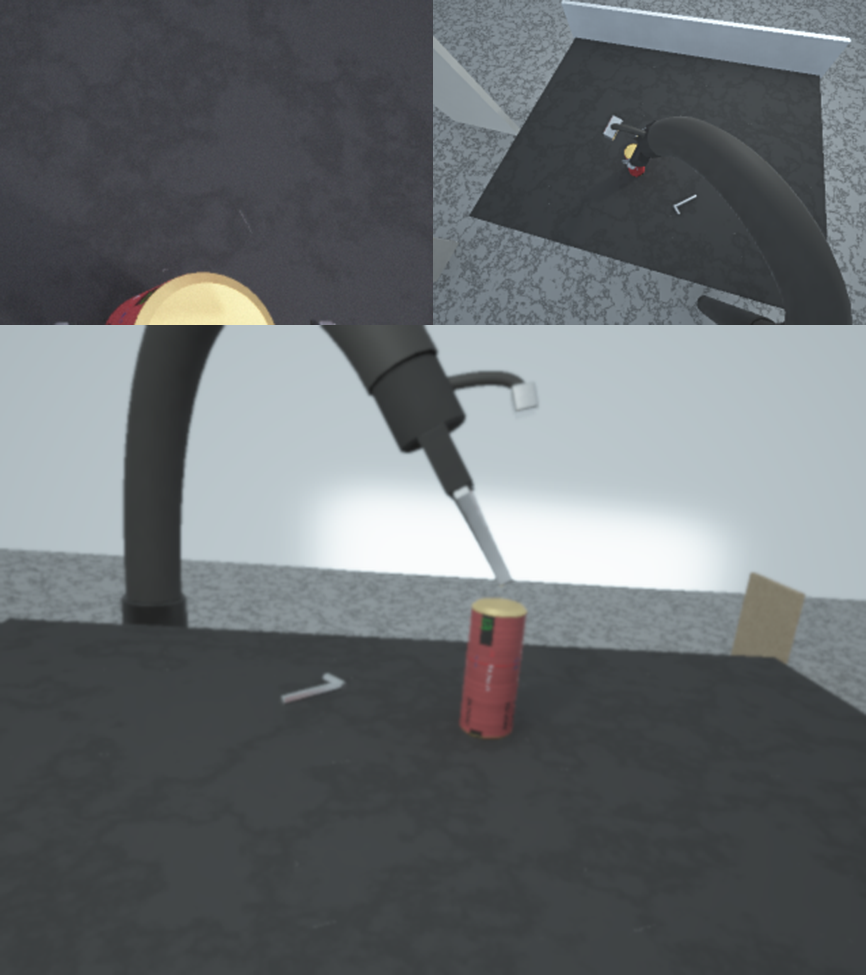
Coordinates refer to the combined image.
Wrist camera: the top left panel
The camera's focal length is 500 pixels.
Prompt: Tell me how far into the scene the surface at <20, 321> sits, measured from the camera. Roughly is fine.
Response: 27 cm

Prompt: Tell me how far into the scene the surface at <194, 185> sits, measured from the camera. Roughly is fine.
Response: 33 cm

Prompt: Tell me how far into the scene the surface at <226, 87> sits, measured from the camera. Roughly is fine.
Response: 36 cm

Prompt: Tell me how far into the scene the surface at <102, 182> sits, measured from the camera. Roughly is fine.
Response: 31 cm

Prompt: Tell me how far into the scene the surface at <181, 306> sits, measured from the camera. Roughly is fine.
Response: 17 cm

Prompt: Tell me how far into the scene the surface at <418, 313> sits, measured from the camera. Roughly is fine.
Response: 35 cm

